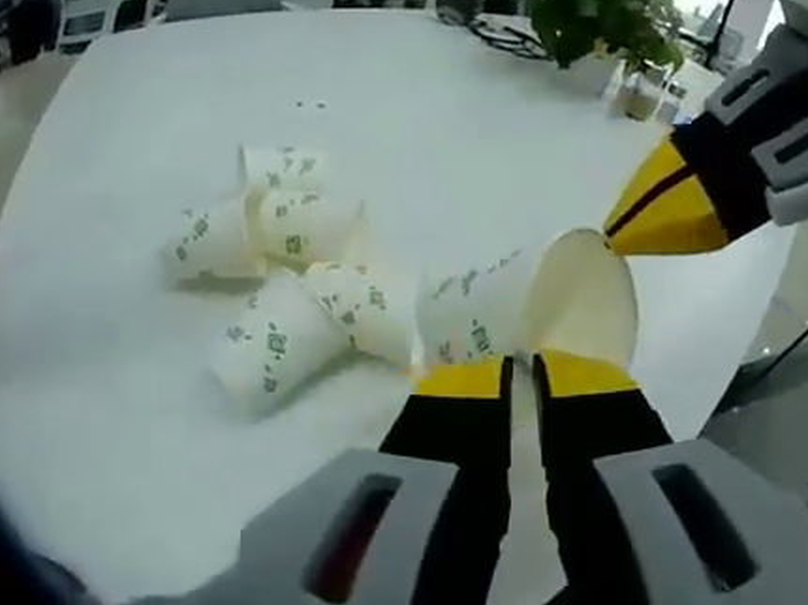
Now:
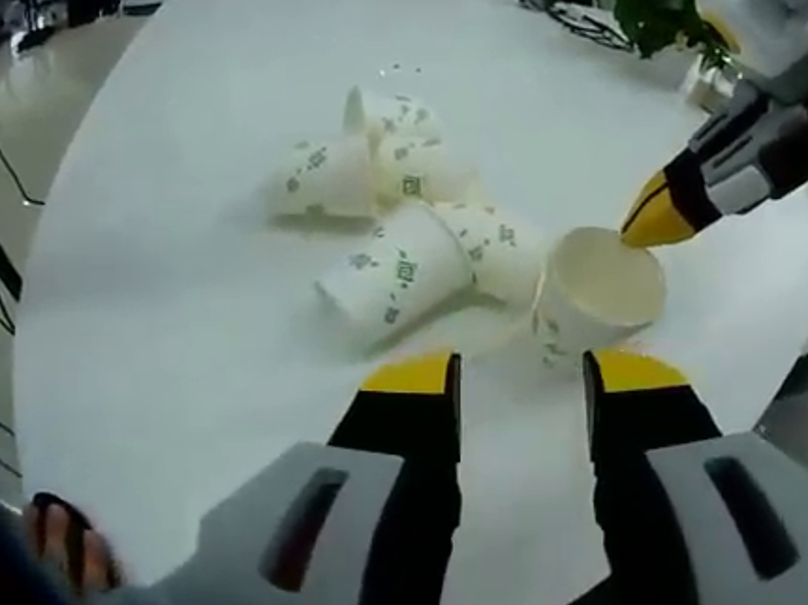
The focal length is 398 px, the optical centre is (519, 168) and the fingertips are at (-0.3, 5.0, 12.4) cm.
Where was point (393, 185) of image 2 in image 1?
[277, 244]
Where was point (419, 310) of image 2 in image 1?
[301, 375]
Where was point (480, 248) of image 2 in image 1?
[351, 313]
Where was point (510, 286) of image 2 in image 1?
[386, 347]
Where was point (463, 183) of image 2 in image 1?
[345, 236]
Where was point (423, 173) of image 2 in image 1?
[303, 232]
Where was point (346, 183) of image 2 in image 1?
[231, 248]
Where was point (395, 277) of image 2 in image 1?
[268, 349]
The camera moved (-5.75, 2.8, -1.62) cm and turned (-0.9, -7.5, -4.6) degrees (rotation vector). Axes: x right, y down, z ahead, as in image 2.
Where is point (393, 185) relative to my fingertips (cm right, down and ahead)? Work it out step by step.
Same point in image 1: (277, 244)
Lens distortion: too large to triangulate
Depth ~ 31.0 cm
Right of the camera ~ -10.2 cm
Down from the camera ~ 1.3 cm
From the fingertips = (right, down, depth) - fingertips = (-10.2, 1.3, 31.0) - (-0.3, 5.0, 12.4) = (-9.9, -3.7, 18.6) cm
Would closing now pinch that exact spot? no
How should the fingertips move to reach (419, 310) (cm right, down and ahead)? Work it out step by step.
Same point in image 1: (301, 375)
Lens distortion: too large to triangulate
Depth ~ 22.5 cm
Right of the camera ~ -6.1 cm
Down from the camera ~ 8.6 cm
From the fingertips = (right, down, depth) - fingertips = (-6.1, 8.6, 22.5) - (-0.3, 5.0, 12.4) = (-5.8, 3.6, 10.1) cm
Would closing now pinch that exact spot? no
